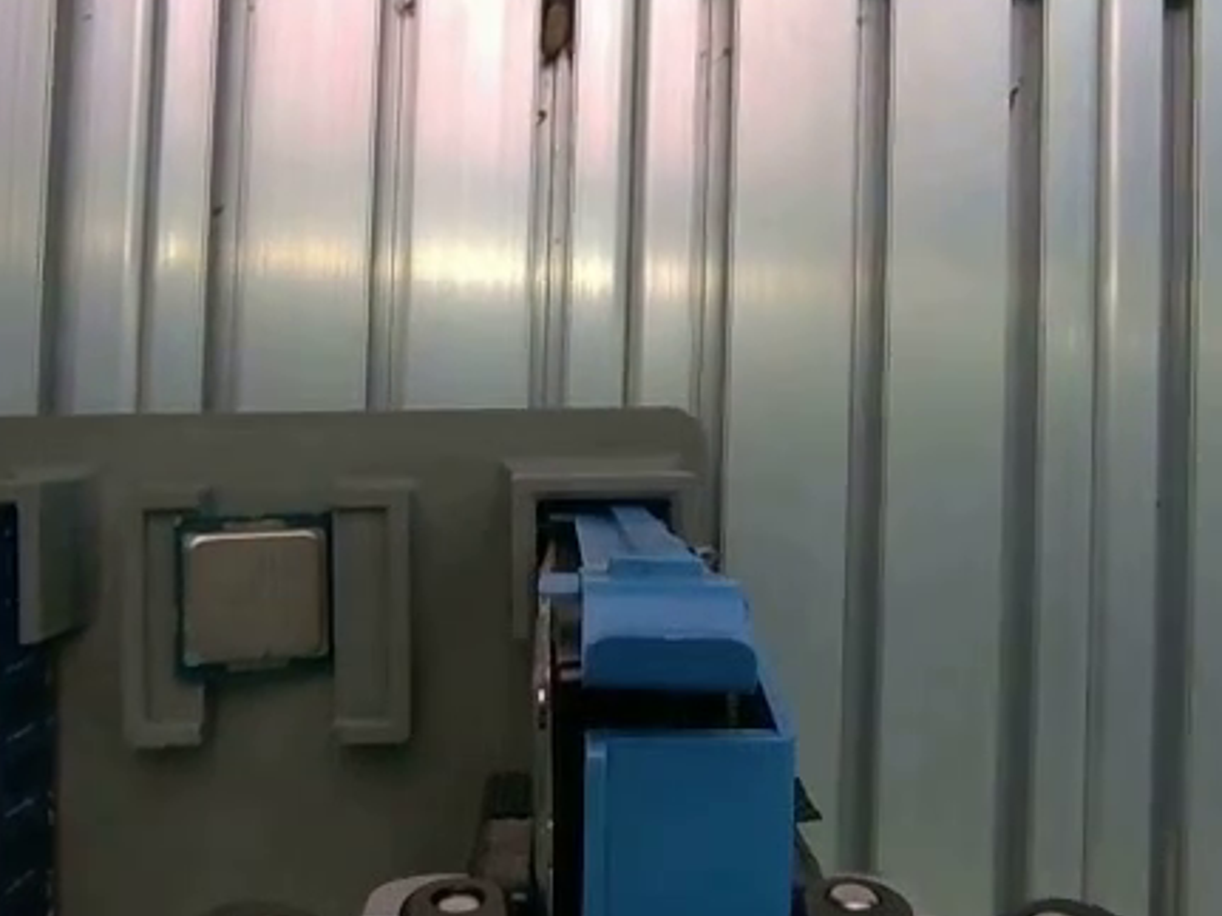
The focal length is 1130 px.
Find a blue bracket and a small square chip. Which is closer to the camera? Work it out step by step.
Blue bracket: at (664, 812), depth: about 11.2 cm
Small square chip: at (253, 594), depth: about 25.8 cm
Compare the depths: 11.2 < 25.8
Closer to the camera: blue bracket
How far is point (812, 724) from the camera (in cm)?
27.8
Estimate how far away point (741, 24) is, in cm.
28.4
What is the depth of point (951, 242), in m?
0.28
